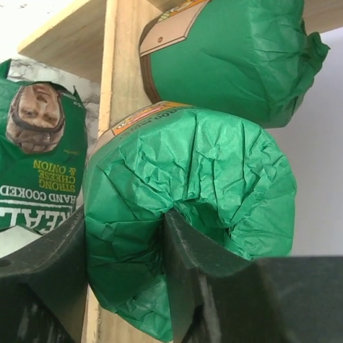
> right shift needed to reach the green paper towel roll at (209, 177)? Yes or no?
yes
